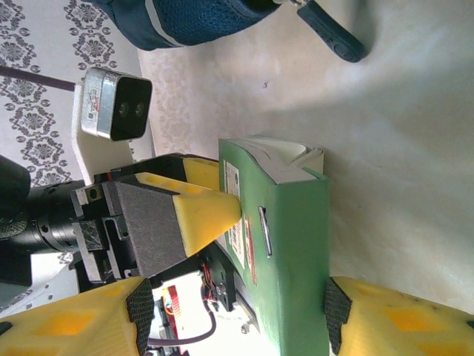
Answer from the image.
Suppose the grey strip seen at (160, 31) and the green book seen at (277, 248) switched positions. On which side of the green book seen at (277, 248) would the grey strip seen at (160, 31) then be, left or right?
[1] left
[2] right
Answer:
2
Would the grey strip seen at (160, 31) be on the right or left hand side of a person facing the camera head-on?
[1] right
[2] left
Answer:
1
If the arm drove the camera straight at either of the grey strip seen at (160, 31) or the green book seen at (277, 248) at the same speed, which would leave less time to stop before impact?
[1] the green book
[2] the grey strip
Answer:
1
